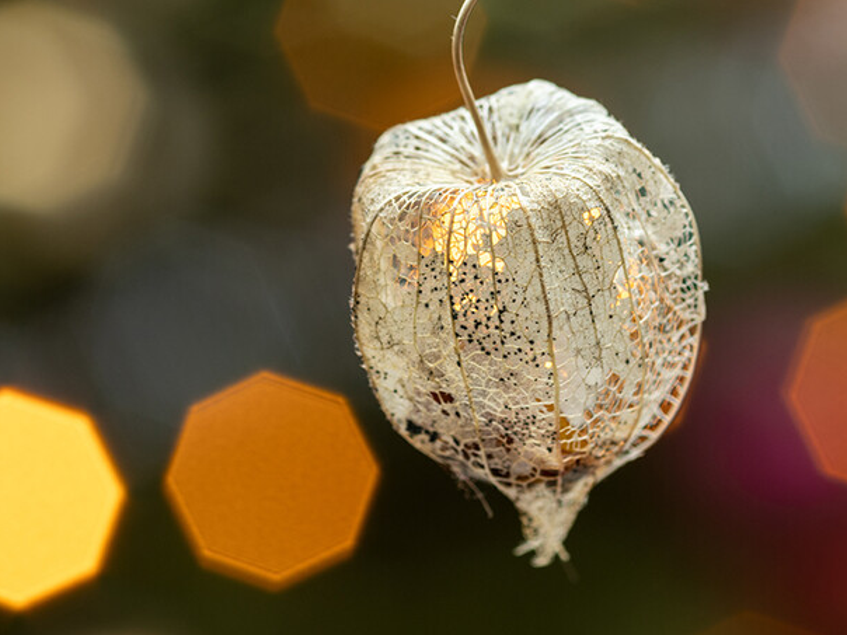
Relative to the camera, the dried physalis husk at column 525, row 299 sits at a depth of one hundred five millimetres.
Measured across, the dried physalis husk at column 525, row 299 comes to thirty-four millimetres.
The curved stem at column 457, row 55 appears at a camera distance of one hundred eight millimetres.
